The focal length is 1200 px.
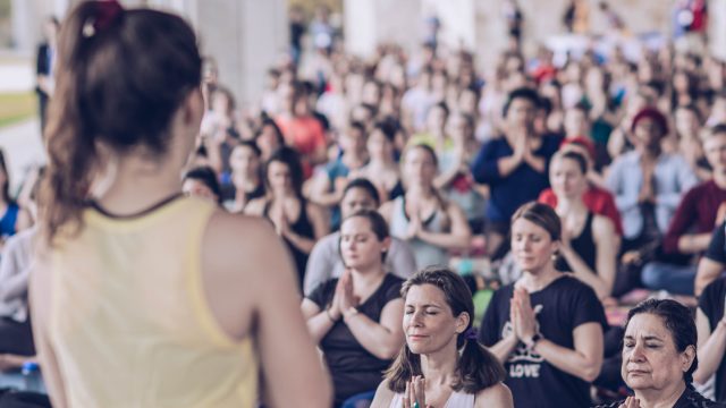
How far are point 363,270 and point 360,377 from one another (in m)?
0.46

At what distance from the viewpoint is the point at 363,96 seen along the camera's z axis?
12.3 metres

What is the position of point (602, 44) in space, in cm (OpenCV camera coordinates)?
(419, -278, 2092)

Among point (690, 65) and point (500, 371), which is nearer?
point (500, 371)

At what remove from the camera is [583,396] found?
4559mm

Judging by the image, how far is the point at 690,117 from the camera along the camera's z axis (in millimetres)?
8930

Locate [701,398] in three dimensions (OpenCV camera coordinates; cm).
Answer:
(100, 58, 355)

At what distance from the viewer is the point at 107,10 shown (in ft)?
5.87

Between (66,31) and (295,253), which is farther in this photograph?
(295,253)

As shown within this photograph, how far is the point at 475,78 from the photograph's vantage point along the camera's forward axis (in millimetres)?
15125

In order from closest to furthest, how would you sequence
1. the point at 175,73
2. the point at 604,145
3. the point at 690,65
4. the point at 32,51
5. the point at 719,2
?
the point at 175,73 → the point at 604,145 → the point at 690,65 → the point at 719,2 → the point at 32,51

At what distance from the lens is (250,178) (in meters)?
7.47

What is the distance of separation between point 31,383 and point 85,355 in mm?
4424

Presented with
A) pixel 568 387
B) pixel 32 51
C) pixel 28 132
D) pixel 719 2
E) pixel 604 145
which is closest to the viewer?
pixel 568 387

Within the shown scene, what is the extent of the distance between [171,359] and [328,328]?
319cm

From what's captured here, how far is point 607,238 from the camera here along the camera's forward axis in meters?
6.12

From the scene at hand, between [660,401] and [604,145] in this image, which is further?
[604,145]

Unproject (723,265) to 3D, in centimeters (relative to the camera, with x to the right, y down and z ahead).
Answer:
(161, 28, 536)

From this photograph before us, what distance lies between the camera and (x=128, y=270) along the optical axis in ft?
5.92

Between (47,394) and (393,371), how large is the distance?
1.88 m

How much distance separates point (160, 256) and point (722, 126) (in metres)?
5.59

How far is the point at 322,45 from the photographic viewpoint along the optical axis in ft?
66.3

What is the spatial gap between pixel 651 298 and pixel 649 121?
14.9ft
